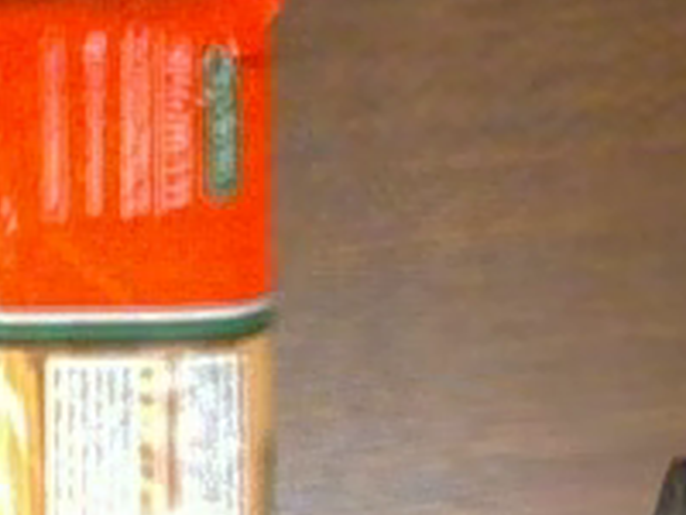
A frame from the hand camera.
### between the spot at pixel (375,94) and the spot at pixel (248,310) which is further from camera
spot at pixel (375,94)

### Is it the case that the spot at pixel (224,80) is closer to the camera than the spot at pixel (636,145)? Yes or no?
Yes.

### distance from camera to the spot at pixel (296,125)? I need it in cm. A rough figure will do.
20

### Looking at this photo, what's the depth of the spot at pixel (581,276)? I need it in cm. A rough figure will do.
22

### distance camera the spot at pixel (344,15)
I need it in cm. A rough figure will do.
20

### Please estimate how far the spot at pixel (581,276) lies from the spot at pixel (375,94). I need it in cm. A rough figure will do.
5

